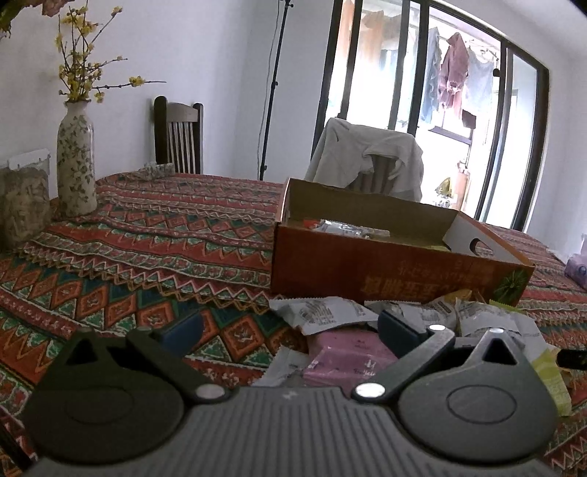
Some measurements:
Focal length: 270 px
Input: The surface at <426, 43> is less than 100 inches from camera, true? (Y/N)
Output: Y.
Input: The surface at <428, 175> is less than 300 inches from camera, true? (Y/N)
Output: Y.
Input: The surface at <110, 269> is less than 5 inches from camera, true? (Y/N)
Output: N.
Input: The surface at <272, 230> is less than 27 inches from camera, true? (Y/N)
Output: Y.
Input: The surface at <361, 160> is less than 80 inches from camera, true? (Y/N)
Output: Y.
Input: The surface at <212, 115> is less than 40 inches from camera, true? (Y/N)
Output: N.
